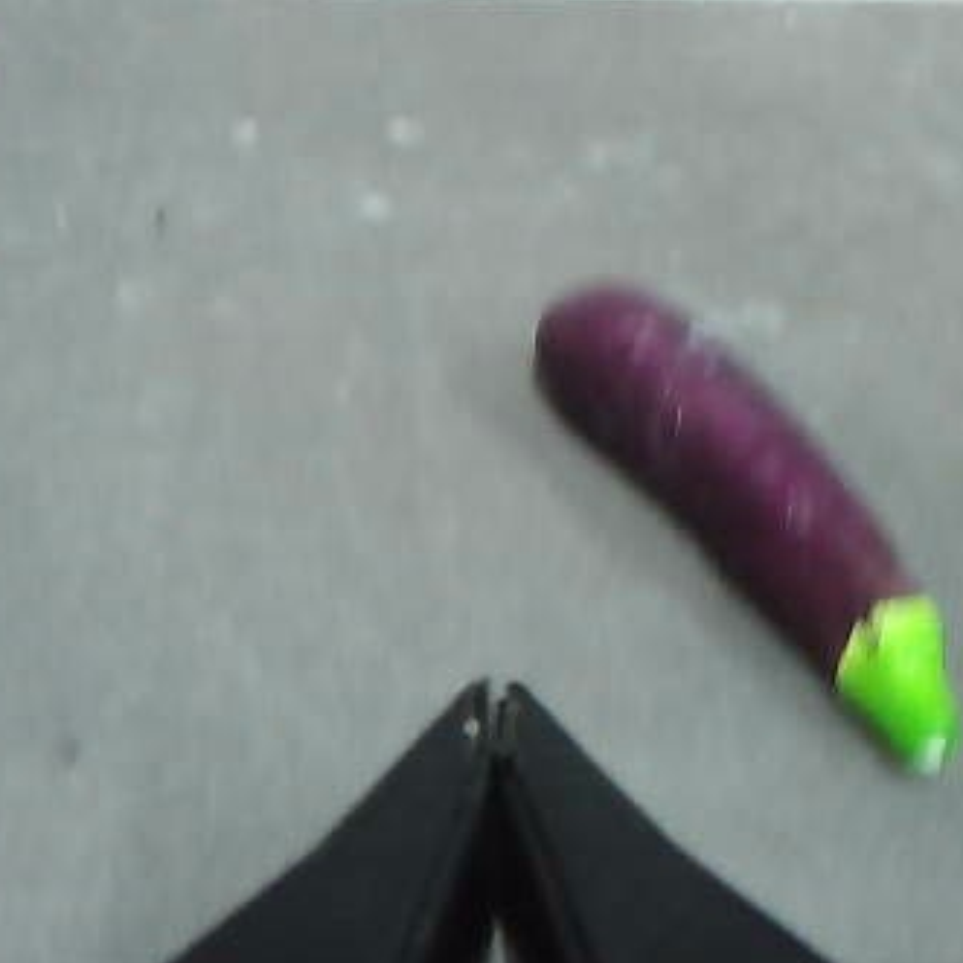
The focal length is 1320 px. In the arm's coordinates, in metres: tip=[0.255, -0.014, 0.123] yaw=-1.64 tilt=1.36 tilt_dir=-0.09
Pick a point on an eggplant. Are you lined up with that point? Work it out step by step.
Eggplant: pixel (629, 370)
Spot straight below the gripper: below the picture
Gap right in the picture ≈ 0.042 m
Gap up in the picture ≈ 0.209 m
Picture right, in the arm's axes = (cos(yaw), sin(yaw)) = (cos(-1.64), sin(-1.64)) = (-0.069, -0.998)
Picture up, in the arm's axes = (-sin(yaw), cos(yaw)) = (0.998, -0.069)
Move = gap right * picture right + gap up * picture up = 0.042 * (-0.069, -0.998) + 0.209 * (0.998, -0.069) = (0.206, -0.056) m
New position = tip + move = (0.255, -0.014) + (0.206, -0.056) = (0.461, -0.070) m
Distance to move = sqrt(0.206^2 + (-0.056)^2) = 0.213 m
Lined up (within 0.02 m)? 0.213 >= 0.02, so no
